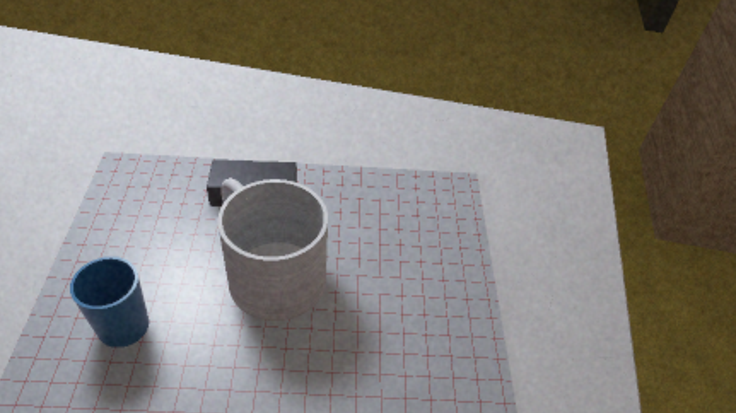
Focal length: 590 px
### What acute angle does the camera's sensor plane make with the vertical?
46°

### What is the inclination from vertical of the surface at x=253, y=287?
0°

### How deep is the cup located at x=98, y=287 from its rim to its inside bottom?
0.05 m

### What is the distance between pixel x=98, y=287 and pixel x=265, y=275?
0.13 m

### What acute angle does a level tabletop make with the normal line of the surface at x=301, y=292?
0°

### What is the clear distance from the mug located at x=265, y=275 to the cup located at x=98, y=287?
0.06 m

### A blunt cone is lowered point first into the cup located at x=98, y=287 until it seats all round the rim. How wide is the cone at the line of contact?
0.04 m

